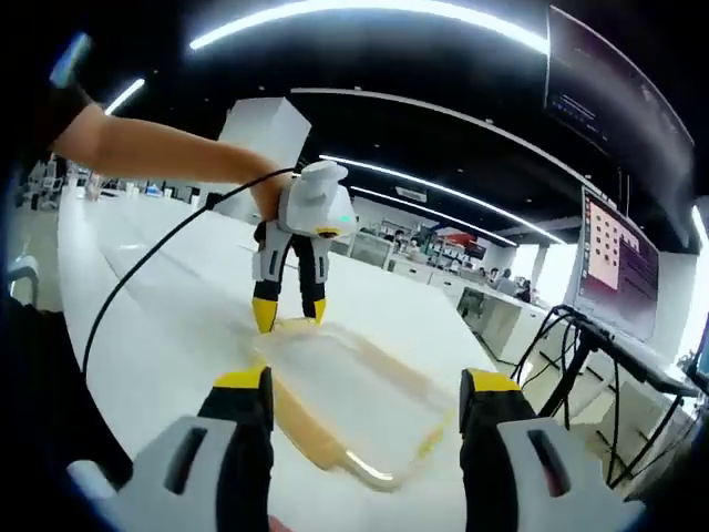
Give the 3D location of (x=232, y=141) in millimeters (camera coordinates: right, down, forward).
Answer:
(-2134, -2035, 2814)

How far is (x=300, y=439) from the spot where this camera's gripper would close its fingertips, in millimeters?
87

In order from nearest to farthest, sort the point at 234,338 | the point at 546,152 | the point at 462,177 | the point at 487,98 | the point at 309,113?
the point at 234,338, the point at 487,98, the point at 546,152, the point at 309,113, the point at 462,177

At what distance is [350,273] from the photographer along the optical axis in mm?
846

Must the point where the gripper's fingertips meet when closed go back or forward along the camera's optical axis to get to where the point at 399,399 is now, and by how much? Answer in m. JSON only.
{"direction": "forward", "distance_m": 0.091}

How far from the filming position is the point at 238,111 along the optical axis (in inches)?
109.01

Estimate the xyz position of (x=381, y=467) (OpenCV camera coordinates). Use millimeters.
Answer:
(10, 143, 126)

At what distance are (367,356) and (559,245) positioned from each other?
6.095 m

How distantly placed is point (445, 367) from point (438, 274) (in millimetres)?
2318

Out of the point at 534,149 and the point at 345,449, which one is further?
the point at 534,149

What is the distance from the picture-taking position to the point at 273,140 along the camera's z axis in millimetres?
2882

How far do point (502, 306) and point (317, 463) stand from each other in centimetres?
322.2

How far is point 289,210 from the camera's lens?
223 millimetres

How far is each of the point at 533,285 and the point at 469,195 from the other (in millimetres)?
2755

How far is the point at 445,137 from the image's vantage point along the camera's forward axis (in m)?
2.959

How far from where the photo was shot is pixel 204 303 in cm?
26.2

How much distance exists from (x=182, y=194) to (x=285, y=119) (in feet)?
8.053

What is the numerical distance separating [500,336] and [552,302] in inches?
107.38

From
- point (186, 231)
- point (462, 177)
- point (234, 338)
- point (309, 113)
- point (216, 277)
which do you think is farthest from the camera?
point (462, 177)

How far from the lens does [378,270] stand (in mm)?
1141

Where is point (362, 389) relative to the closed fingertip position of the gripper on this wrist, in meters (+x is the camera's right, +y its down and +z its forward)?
(-0.016, 0.068, 0.093)

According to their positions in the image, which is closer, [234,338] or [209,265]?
[234,338]

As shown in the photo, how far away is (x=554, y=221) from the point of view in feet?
12.449

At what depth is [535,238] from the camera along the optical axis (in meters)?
4.753

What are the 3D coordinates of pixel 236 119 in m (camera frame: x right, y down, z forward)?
(-2.146, -2.478, 2.783)

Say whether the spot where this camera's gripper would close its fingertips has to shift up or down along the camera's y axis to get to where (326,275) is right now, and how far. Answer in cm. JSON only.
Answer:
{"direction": "up", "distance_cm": 4.9}
